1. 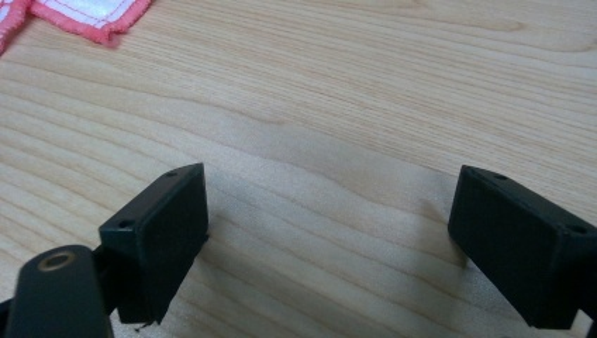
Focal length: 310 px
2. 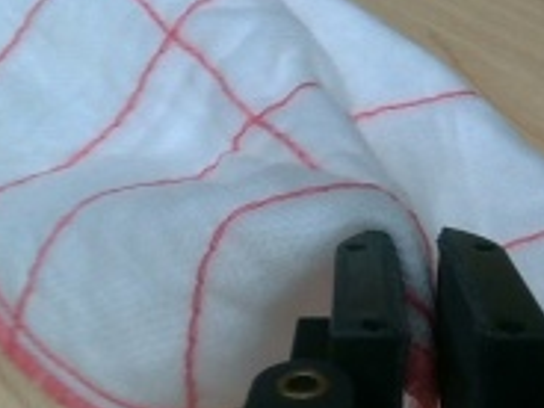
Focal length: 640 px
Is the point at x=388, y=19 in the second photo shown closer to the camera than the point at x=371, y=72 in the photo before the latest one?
no
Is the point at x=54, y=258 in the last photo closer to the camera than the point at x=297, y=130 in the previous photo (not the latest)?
no
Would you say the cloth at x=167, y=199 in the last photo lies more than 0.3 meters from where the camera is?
no
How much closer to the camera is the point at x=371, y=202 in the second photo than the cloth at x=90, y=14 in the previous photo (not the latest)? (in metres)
0.029 meters
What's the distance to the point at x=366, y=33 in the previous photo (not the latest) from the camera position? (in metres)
0.143 meters
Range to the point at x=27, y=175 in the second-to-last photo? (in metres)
0.111 meters
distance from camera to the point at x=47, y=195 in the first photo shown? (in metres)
0.107 meters
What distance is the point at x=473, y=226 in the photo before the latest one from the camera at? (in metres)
0.079 meters
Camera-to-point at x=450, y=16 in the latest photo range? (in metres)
0.225 meters
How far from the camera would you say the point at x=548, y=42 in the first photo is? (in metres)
0.140 meters
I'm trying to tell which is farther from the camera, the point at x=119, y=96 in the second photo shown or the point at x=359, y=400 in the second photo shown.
the point at x=119, y=96 in the second photo shown
